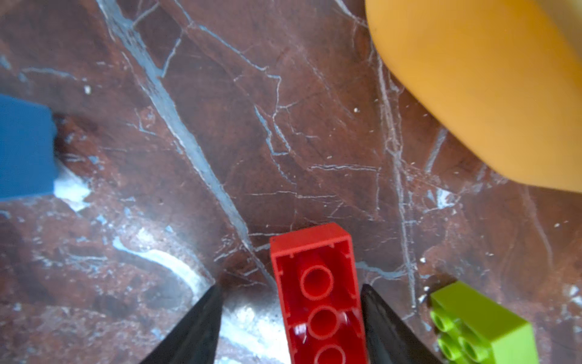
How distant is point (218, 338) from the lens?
93 mm

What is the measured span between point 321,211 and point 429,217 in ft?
0.20

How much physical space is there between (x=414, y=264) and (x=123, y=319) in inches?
5.75

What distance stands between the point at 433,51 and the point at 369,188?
0.07 m

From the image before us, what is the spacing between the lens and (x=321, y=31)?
96 millimetres

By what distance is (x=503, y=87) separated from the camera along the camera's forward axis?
0.10m

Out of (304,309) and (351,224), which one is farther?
(351,224)

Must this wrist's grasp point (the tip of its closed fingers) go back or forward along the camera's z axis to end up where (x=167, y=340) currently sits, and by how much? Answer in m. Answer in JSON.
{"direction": "back", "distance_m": 0.030}

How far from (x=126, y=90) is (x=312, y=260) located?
0.339 feet

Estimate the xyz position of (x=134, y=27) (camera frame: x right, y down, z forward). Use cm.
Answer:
(-6.6, -6.0, 8.6)

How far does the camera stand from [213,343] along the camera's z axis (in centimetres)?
8.5

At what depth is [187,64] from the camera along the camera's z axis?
90 mm

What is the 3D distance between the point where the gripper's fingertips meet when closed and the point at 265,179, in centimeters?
5.2

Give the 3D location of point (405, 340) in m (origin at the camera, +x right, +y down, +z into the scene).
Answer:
(0.035, 0.046, 0.063)

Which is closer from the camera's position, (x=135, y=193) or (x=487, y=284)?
(x=135, y=193)

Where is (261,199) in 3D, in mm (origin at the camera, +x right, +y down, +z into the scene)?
(-14, 8, 98)

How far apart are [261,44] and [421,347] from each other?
12.1 cm

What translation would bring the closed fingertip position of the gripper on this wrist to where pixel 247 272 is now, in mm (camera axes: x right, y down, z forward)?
(-20, -9, 5)

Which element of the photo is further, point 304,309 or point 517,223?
point 517,223

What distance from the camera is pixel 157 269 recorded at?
94mm

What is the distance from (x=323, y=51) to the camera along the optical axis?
9.7 cm

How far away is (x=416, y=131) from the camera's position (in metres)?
0.10

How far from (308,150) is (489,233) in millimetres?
113

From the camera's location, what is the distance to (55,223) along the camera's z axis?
88 mm

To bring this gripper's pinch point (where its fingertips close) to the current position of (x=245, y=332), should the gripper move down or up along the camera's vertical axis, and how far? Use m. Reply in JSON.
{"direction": "down", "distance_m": 0.019}
